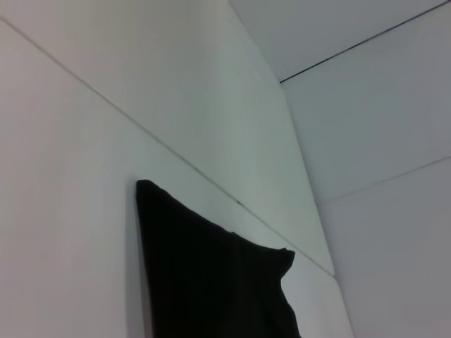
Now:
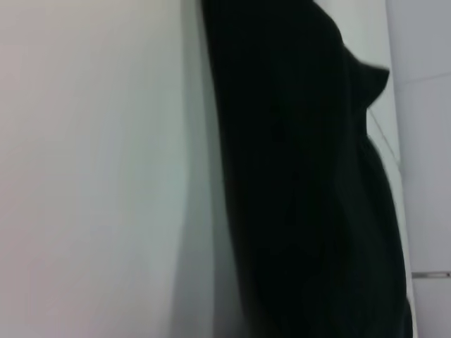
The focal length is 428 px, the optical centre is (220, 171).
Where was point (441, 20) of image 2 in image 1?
[343, 149]
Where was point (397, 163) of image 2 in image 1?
[332, 277]
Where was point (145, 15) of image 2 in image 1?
[94, 302]
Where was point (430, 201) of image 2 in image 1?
[367, 308]
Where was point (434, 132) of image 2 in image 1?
[357, 244]
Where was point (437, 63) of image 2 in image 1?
[347, 184]
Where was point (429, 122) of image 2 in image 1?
[352, 236]
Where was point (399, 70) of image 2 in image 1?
[319, 193]
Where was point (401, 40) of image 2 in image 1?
[315, 168]
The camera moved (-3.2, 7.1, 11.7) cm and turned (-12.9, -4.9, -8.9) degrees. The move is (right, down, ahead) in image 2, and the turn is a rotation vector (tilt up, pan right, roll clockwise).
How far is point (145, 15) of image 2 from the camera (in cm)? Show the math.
In image 1: (94, 302)
Lens distortion: small
With the camera's turn undone = (94, 302) rotated by (12.9, 4.9, 8.9) degrees = (126, 184)
Shift in y = 184 − 15 = 169 px
Pixels from centre = 184 − 171 = 13 px
Depth = (focal length × move down − pixels from centre × move ahead) ÷ shift = (428 × 7.1 − 13 × 11.7) ÷ 169 = (3038.8 − 152.1) ÷ 169 = 2886.7 ÷ 169 = 17.1 cm
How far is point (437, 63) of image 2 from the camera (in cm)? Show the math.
In image 1: (347, 184)
Lens distortion: small
With the camera's turn undone = (347, 184) rotated by (12.9, 4.9, 8.9) degrees = (394, 109)
Shift in y = 109 − 63 = 46 px
Pixels from centre = 109 − 171 = -62 px
Depth = (focal length × move down − pixels from centre × move ahead) ÷ shift = (428 × 7.1 − (-62) × 11.7) ÷ 46 = (3038.8 − (-725.4)) ÷ 46 = 3764.2 ÷ 46 = 81.8 cm
